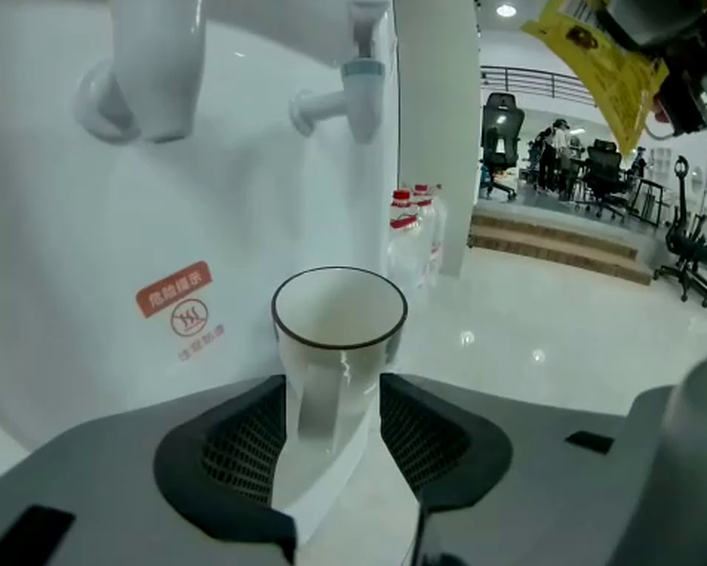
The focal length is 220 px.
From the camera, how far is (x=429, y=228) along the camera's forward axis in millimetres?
947

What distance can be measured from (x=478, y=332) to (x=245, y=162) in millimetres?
1211

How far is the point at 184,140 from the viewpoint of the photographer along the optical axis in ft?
0.229

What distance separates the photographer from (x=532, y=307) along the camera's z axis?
120.0 centimetres

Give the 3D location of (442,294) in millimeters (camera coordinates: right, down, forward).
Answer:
(538, 70, 1320)

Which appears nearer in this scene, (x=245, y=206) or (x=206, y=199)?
(x=206, y=199)

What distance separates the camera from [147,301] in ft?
0.238

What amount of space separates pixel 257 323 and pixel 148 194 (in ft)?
0.317

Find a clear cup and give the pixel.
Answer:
(335, 337)

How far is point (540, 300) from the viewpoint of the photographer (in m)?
1.256

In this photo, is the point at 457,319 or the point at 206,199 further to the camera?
the point at 457,319

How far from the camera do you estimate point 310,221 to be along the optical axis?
164 mm

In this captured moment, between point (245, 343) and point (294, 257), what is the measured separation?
6.8 cm

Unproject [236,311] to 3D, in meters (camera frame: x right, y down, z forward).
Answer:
(-0.068, 0.018, 0.120)

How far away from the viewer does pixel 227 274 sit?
110 mm

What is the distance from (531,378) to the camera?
2.644 feet

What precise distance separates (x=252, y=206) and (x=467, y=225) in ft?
4.719

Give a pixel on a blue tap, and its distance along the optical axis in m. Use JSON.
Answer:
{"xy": [356, 94], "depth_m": 0.101}

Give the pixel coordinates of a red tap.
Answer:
(157, 31)

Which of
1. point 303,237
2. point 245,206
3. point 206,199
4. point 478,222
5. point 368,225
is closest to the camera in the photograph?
point 206,199
